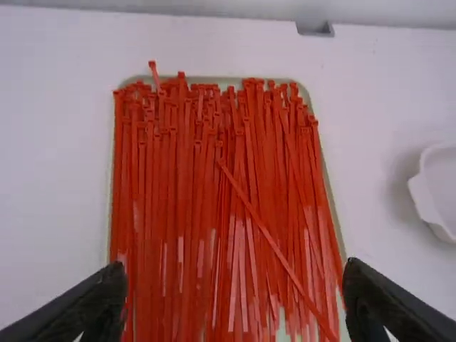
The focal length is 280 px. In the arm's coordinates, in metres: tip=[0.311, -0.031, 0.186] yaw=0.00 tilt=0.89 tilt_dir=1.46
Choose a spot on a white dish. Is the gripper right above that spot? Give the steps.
White dish: at (439, 187)
Going straight down, the gripper lands at: (207, 291)
Offset right in the picture: about 0.318 m
Offset up in the picture: about 0.131 m
Picture right, in the arm's axes = (cos(yaw), sin(yaw)) = (cos(0.00), sin(0.00)) = (1.000, 0.000)
Picture up, in the arm's axes = (-sin(yaw), cos(yaw)) = (0.000, 1.000)
Move = offset right * picture right + offset up * picture up = 0.318 * (1.000, 0.000) + 0.131 * (0.000, 1.000) = (0.318, 0.131) m
New position = tip + move = (0.311, -0.031) + (0.318, 0.131) = (0.629, 0.100) m
Length of the move = sqrt(0.318^2 + 0.131^2) = 0.344 m
Lined up (within 0.02 m)? 0.344 >= 0.02, so no
